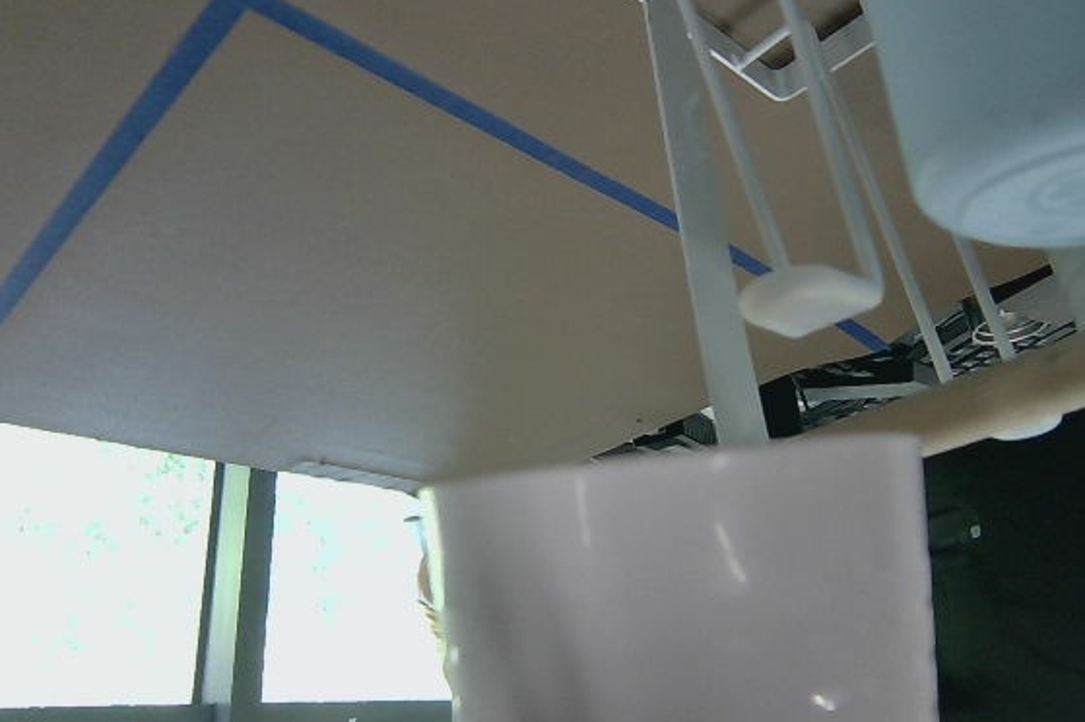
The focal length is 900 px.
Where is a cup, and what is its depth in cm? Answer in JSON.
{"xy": [691, 631], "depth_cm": 9.4}
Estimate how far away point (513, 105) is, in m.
0.336
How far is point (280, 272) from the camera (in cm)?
42.5
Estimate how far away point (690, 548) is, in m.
0.093
